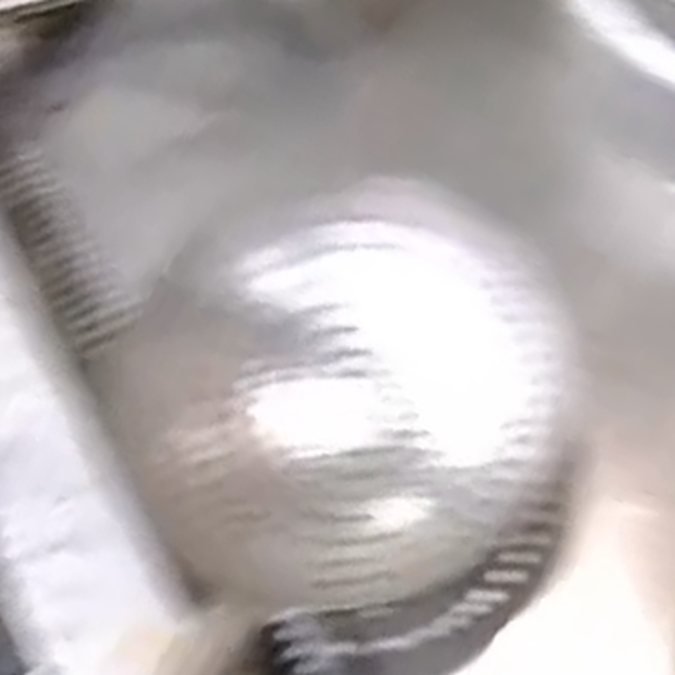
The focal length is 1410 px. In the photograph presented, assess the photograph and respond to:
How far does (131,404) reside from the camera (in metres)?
0.803

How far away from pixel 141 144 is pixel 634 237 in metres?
0.375

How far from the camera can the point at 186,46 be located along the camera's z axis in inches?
42.04

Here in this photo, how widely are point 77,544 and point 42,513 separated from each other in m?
0.034

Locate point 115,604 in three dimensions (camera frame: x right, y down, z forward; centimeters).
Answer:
(-12.0, 14.5, 78.0)

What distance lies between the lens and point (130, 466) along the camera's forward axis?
0.799m

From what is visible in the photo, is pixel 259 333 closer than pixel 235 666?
No

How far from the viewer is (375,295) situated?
86.5cm

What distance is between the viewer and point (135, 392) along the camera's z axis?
2.643 ft

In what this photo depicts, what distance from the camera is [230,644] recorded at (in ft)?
2.357

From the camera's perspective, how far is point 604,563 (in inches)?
47.30

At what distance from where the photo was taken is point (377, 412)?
836 mm

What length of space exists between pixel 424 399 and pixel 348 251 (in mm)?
108

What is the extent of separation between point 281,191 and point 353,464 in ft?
1.054

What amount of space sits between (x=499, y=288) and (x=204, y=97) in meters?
0.352

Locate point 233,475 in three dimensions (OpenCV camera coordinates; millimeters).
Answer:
(-59, 79, 816)

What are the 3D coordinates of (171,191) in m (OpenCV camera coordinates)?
(-0.125, -0.111, 1.076)

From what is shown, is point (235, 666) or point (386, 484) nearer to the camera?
point (235, 666)

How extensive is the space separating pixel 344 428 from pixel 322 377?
3.9cm

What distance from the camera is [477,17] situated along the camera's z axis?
3.449 feet
